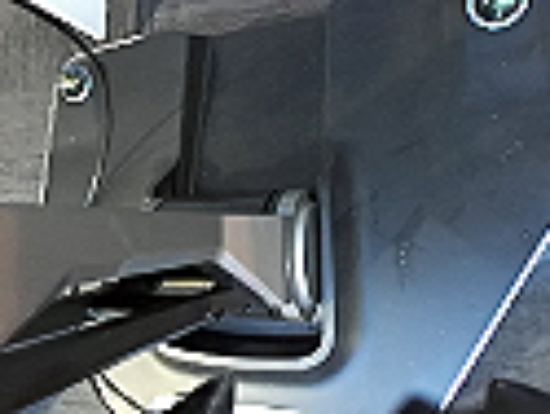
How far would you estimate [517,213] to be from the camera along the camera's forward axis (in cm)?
34.5

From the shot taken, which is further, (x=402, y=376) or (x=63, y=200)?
(x=63, y=200)

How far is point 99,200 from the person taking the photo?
526 millimetres

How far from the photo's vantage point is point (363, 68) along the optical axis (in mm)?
423

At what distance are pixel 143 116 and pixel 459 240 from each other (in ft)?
1.378

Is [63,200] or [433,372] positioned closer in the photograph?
[433,372]

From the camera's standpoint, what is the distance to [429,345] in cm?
35.4

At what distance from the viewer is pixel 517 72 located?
1.191ft

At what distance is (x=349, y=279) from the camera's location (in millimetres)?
390

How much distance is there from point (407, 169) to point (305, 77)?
7.37 inches

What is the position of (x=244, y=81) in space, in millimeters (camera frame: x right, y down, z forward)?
(-41, -169, 520)

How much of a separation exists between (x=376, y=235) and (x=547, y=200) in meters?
0.158

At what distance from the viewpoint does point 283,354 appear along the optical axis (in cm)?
38.9

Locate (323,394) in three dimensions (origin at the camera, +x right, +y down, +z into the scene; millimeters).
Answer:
(49, 187, 379)

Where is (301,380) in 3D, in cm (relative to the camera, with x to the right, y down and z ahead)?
(2.7, 17.7, 38.8)

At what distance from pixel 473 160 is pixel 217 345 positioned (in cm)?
32.5

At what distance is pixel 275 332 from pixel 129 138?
1.055ft

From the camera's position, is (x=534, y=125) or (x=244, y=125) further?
(x=244, y=125)

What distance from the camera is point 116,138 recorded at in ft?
1.758

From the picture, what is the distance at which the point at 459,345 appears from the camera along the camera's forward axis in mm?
345

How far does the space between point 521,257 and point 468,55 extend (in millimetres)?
208
